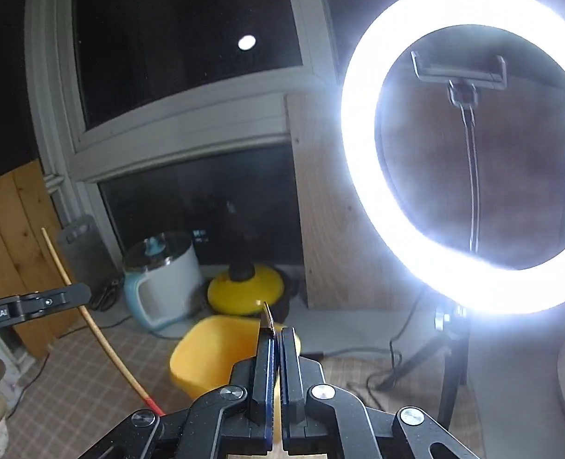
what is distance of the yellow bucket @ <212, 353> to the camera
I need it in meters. Around 0.352 meters.
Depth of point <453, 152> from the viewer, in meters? Around 0.408 meters.
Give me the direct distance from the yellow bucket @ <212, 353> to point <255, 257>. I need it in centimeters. Around 36.9 centimeters.
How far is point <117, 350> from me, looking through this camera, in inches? Around 19.7 inches.
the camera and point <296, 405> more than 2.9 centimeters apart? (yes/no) Yes.
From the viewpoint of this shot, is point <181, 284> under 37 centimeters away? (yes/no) No.
